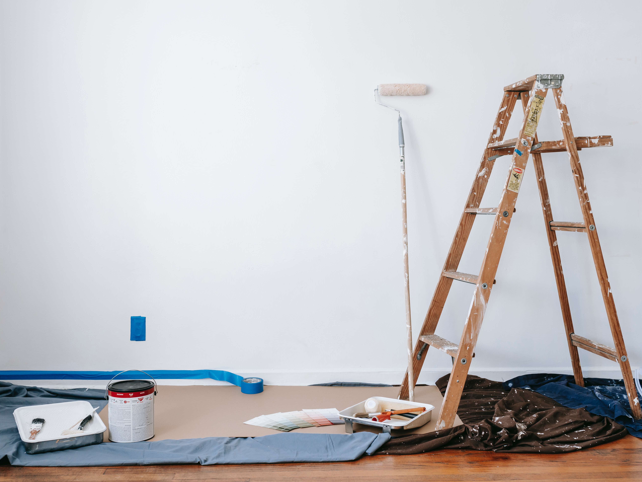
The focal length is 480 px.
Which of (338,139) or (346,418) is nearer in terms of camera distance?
(346,418)

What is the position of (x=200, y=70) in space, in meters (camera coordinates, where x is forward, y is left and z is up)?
(2.42, 0.60, 0.86)

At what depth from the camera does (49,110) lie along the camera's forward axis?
2443mm

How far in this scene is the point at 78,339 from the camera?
2484 mm

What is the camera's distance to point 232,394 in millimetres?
2333

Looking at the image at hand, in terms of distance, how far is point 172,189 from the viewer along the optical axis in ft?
8.03

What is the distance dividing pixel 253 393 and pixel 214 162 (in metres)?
1.16

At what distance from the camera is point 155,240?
2.46 metres

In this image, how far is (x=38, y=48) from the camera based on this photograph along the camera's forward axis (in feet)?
7.96

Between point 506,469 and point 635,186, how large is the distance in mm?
1657

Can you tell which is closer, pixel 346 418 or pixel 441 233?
pixel 346 418

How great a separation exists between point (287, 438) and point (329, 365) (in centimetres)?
70

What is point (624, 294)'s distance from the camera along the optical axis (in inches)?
95.0

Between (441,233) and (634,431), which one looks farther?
(441,233)

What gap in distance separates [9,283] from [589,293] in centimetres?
295

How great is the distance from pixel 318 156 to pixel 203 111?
0.62m

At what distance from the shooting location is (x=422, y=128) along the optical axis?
240 centimetres

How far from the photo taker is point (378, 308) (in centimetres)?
244

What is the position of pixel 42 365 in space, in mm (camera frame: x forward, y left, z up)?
(2488, 1410, -631)

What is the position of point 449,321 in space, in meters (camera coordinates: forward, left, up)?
(2.42, -0.66, -0.41)

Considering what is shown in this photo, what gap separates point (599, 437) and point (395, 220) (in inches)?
49.4
